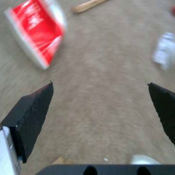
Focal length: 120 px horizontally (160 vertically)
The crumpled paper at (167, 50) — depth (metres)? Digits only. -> 0.44
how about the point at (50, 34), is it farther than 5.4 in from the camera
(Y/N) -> Y.
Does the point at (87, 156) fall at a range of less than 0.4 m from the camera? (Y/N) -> Y.
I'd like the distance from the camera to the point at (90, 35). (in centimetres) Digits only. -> 40
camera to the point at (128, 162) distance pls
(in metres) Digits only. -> 0.28
